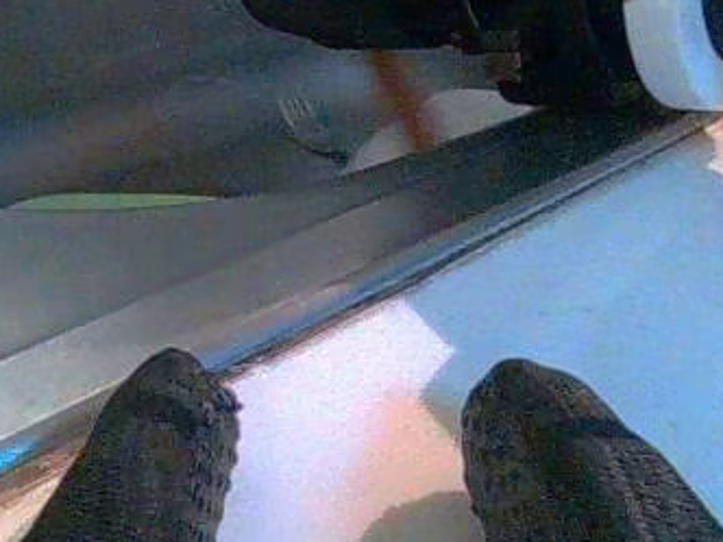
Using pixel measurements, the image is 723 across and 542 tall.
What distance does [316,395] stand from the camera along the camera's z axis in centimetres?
12.3

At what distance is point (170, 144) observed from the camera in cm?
55.6

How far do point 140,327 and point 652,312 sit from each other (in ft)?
0.27

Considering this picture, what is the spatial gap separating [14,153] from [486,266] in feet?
1.35

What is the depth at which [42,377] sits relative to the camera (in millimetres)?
110

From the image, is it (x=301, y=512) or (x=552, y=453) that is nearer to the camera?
(x=552, y=453)

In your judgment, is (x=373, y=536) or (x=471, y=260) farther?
(x=471, y=260)

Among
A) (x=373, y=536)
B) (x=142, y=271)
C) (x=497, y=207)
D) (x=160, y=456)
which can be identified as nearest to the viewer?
(x=160, y=456)

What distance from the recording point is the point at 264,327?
0.403 ft

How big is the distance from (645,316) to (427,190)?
4.3 centimetres

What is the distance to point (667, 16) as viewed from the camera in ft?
0.49

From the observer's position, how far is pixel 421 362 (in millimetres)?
131

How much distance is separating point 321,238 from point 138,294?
1.24 inches

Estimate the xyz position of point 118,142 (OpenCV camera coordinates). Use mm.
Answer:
(-150, -79, 536)

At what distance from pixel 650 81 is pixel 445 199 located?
1.62 inches

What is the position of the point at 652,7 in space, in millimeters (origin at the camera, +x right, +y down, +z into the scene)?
(46, -42, 152)

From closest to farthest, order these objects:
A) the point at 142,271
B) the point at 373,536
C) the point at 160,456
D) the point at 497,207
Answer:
the point at 160,456, the point at 373,536, the point at 142,271, the point at 497,207

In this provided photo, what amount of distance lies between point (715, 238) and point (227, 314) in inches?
3.70

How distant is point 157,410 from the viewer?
0.270 ft

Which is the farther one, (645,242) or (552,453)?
(645,242)

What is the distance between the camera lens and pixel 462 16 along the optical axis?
0.577 ft

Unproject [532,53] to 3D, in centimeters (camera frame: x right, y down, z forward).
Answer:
(3.2, -4.1, 17.6)

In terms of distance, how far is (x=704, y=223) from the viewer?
17.1 centimetres
